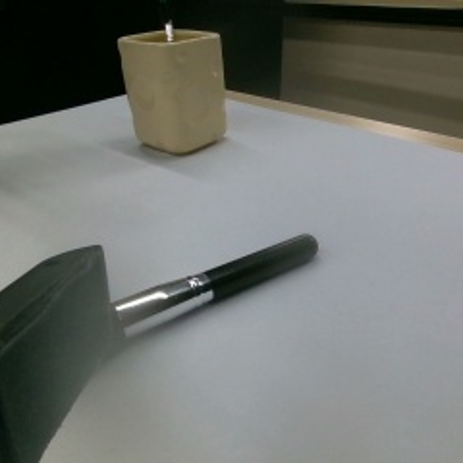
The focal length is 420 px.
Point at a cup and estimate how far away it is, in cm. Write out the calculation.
Position in the image: (172, 70)
Edge pixels: (169, 44), (179, 153)
Size in the image = √((179 - 169)² + (153 - 44)²) = 109 px
True size ≈ 10.3 cm
Distance from the camera = focal length × true size / size in the image = 420 × 10.3 / 109 = 39.7 cm
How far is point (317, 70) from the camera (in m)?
1.649
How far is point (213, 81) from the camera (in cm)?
42.1
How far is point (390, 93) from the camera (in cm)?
151.3
